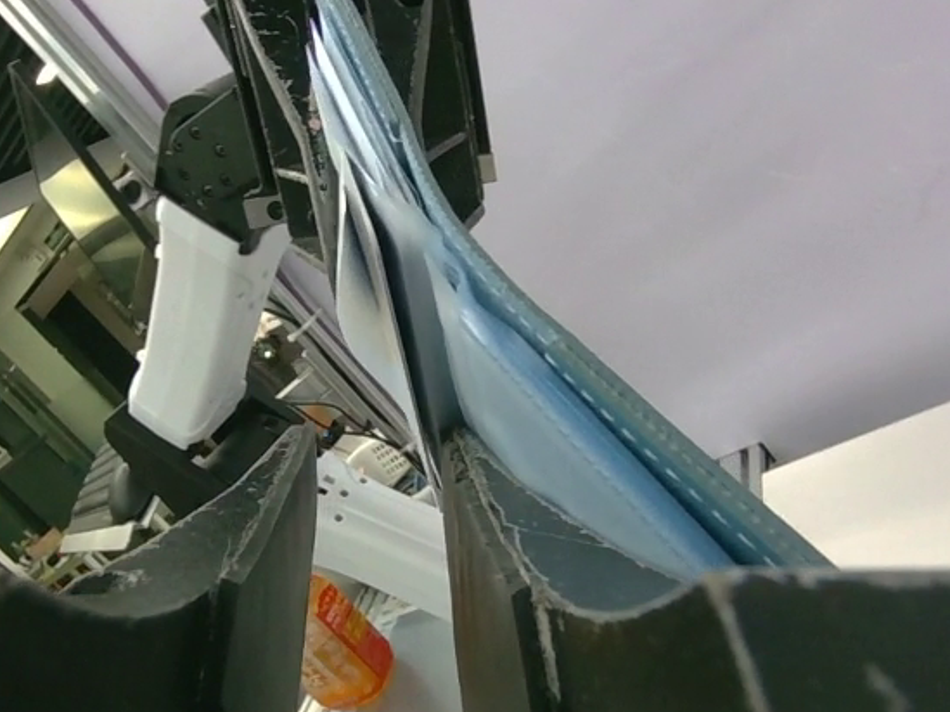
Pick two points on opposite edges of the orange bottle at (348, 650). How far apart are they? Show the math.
True size ≈ 11.5 cm
Endpoints: (345, 708), (352, 601)
Size in pixels = sqrt((352 - 345)^2 + (708 - 601)^2) = 107 px
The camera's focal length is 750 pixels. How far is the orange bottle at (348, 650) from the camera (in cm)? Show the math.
Distance = focal length * true size / size in pixels = 750 * 11.5 / 107 = 80.6 cm
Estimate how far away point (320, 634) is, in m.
0.781
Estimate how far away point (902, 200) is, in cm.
55.1
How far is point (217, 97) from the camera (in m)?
0.316
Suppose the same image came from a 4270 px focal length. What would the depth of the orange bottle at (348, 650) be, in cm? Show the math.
Distance = focal length * true size / size in pixels = 4270 * 11.5 / 107 = 458.9 cm
